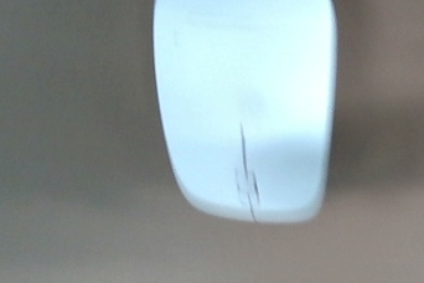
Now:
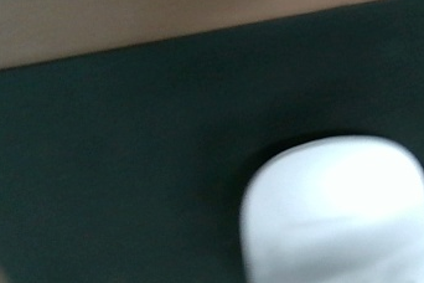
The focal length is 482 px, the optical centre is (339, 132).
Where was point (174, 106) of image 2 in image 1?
out of view
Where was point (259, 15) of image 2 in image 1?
out of view
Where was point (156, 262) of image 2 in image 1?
out of view
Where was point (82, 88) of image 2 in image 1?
out of view
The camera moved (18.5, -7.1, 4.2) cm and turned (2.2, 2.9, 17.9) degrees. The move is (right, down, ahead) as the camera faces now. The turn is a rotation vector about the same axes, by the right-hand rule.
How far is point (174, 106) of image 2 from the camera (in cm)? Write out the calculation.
Same point in image 1: out of view, so can't triangulate
Estimated depth ≈ 13.2 cm
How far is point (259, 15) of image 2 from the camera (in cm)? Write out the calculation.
Same point in image 1: out of view, so can't triangulate
Estimated depth ≈ 12.4 cm
